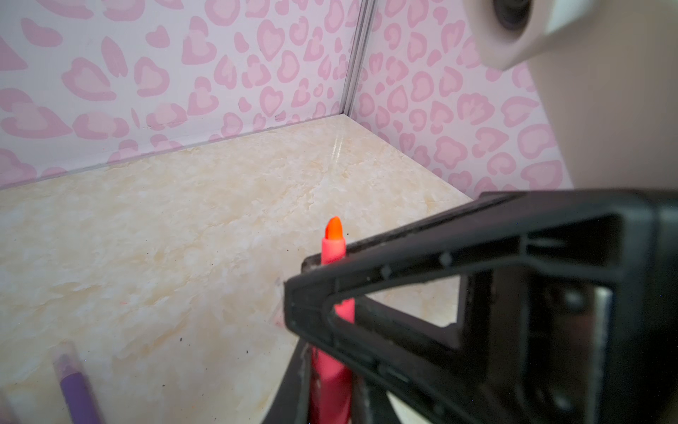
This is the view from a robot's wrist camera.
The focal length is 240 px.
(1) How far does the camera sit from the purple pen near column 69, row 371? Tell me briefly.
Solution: Looks like 23.9 cm.
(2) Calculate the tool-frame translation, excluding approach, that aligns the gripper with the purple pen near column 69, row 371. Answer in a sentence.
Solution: Jog 26.2 cm left and 15.5 cm down.
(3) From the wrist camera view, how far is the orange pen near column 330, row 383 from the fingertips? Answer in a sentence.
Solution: It's 1.8 cm.
